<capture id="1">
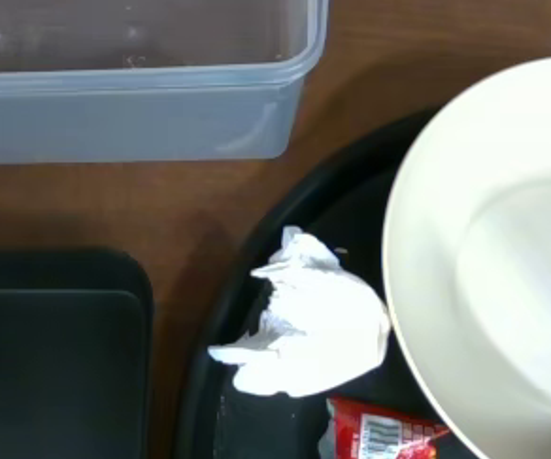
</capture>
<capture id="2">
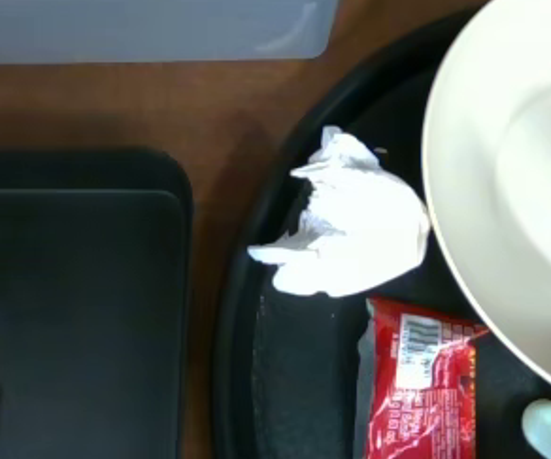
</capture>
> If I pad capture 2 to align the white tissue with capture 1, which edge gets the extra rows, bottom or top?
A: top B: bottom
A: top
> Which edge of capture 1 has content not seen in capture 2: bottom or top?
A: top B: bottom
A: top
